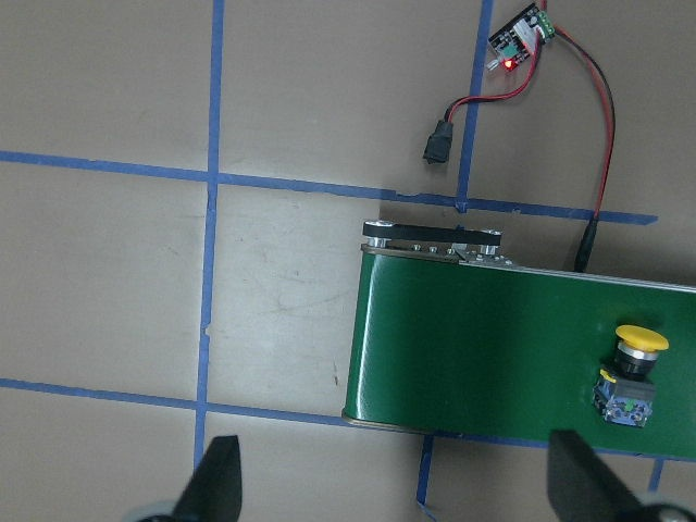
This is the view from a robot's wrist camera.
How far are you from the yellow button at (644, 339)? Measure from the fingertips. Around 13.1 in, I'd say.
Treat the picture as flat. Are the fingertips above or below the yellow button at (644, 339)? The fingertips appear below the yellow button at (644, 339) in the picture.
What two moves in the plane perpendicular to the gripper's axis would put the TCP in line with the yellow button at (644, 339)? The gripper should go 8.8 in to the right and 1.3 in down.
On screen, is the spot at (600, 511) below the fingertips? Yes.
